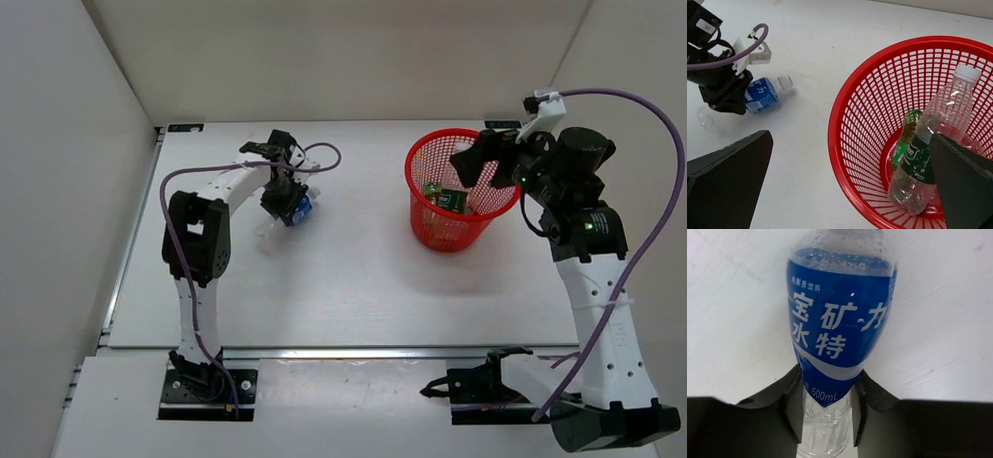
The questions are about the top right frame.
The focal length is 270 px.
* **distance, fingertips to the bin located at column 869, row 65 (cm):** 22
